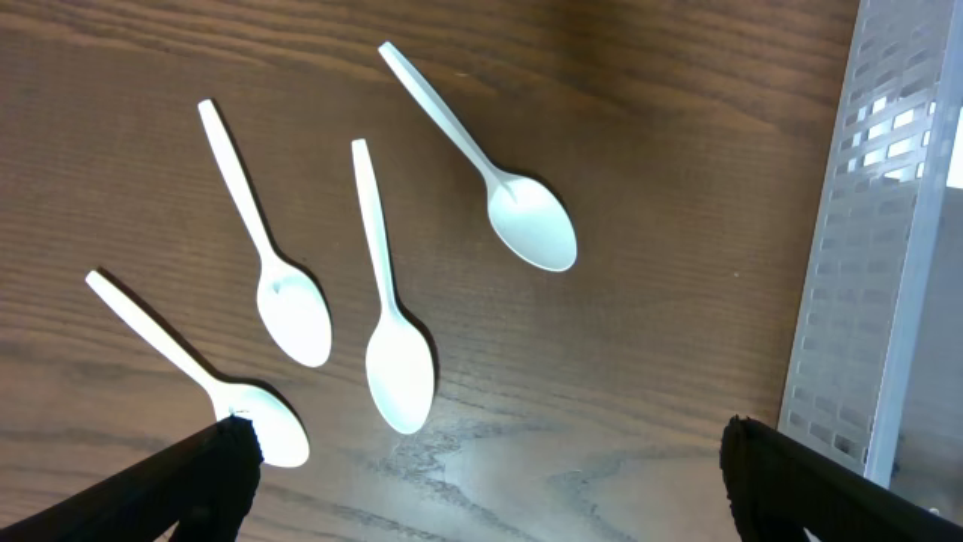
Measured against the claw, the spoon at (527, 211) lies right.
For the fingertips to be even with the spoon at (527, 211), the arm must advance 0.19 m.
